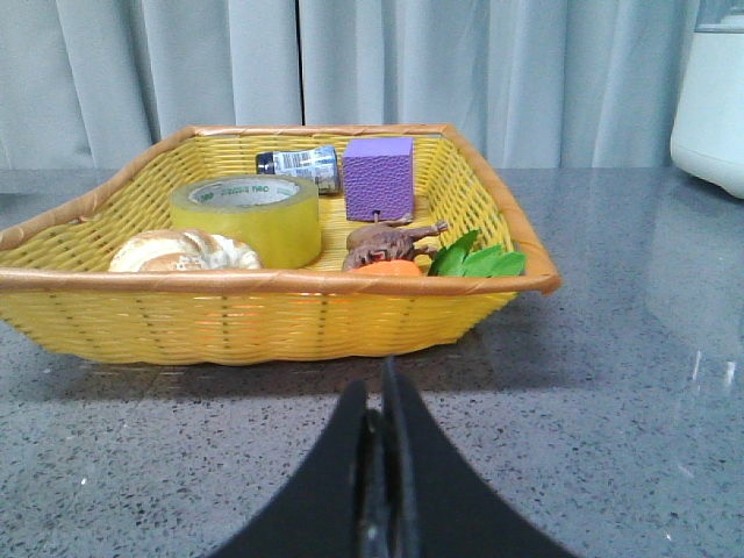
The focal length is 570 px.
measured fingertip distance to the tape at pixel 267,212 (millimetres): 293
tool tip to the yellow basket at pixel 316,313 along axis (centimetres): 14
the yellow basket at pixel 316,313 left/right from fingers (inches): left: 1
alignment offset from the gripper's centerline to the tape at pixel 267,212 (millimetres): left: 74, then down: 32
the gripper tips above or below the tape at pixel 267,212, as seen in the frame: below
